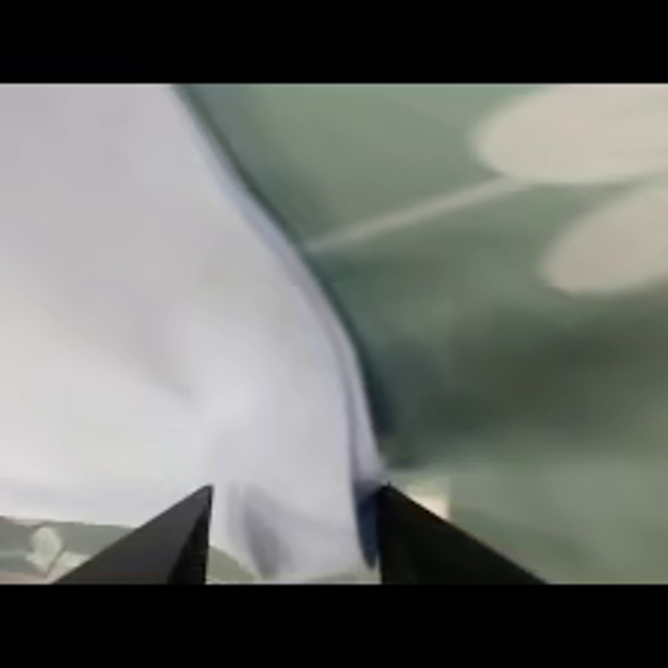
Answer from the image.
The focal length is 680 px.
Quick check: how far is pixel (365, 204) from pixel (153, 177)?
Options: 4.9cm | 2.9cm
4.9cm
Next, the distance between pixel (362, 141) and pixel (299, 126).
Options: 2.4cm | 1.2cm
1.2cm
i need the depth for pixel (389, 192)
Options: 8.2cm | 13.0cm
13.0cm
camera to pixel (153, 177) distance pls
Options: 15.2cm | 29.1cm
15.2cm
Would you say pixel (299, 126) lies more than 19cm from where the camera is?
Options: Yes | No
No
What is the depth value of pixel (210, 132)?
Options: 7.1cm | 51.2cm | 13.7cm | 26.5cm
13.7cm
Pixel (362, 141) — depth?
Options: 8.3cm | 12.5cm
12.5cm
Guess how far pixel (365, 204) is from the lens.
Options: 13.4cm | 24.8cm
13.4cm
